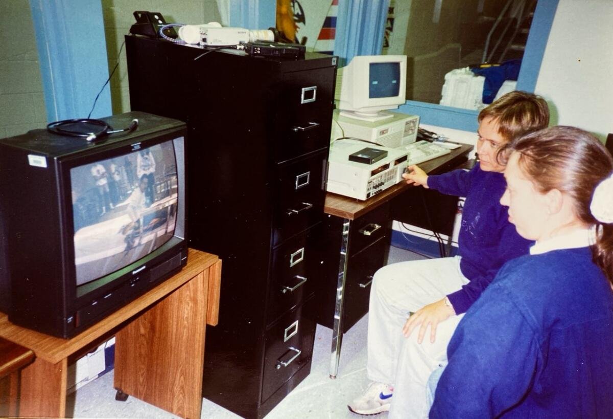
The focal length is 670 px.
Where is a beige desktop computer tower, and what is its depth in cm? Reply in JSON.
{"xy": [377, 129], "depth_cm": 320.9}
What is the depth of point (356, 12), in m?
3.82
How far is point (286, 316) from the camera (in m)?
2.65
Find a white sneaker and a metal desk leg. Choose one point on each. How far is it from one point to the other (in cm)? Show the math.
White sneaker: at (373, 400), depth ~ 279.8 cm
Metal desk leg: at (339, 302), depth ~ 285.0 cm
Gap in the image plane ~ 42.4 cm
Depth gap = 285.0 - 279.8 = 5.2 cm
Distance = sqrt(gap in the image plane**2 + depth gap**2) = sqrt(42.4**2 + 5.2**2) = 42.7 cm
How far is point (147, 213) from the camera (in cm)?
214.2
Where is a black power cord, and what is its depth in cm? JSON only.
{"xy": [87, 128], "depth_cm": 203.0}
